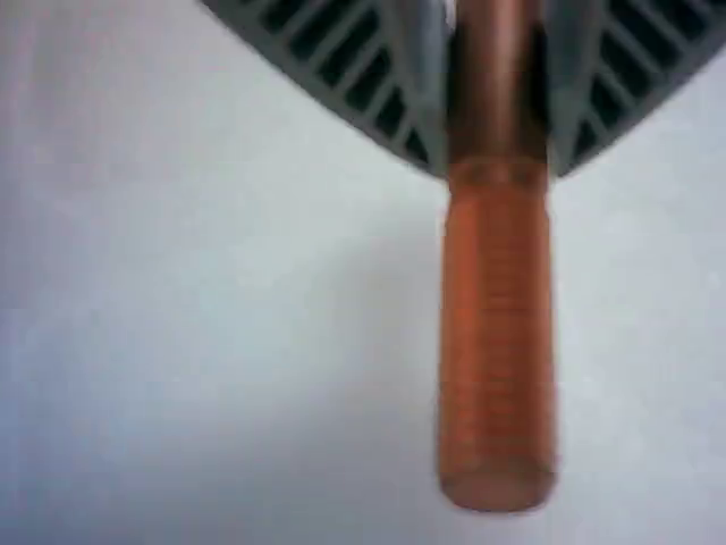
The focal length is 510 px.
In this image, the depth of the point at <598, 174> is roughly 16.0 cm.
